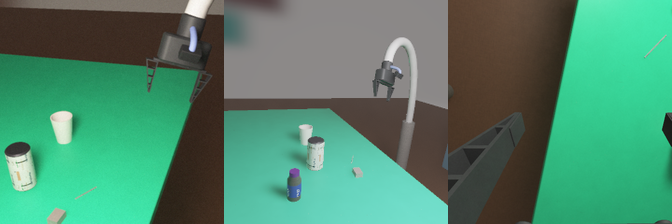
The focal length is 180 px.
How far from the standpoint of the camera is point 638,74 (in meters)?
0.38

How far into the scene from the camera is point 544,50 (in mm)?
990

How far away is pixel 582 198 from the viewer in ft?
1.52

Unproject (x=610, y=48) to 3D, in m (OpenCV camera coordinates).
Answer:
(0.106, -0.131, 0.353)

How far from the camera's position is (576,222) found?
48.7 cm

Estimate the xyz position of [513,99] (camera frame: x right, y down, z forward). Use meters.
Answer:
(-0.246, -0.071, 1.056)

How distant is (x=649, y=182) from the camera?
0.48 meters

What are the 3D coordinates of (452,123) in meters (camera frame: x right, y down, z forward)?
(-0.539, 0.058, 1.070)

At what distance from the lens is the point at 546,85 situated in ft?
3.44

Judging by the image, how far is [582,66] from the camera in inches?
14.17

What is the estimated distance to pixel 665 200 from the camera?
50.7cm

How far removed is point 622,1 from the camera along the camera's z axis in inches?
12.89

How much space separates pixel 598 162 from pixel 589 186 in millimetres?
72
